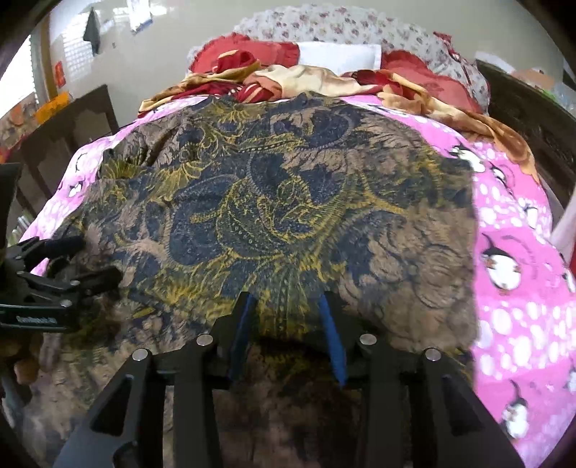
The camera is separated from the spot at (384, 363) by 6 cm.
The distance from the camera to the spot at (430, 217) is 12 cm.
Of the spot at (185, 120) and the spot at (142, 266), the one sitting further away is the spot at (185, 120).
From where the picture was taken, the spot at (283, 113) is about 19 cm away.
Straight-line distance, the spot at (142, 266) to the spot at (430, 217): 21 cm.
